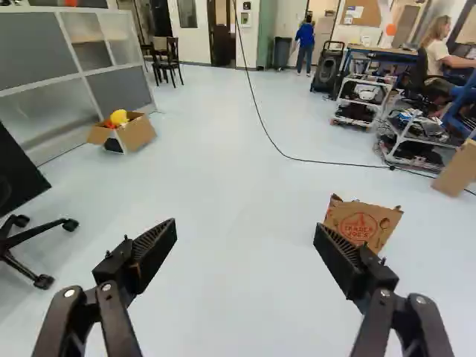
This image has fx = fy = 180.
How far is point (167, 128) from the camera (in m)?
2.339
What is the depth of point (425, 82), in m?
2.429
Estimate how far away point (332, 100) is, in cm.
357.0
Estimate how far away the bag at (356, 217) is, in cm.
93.9
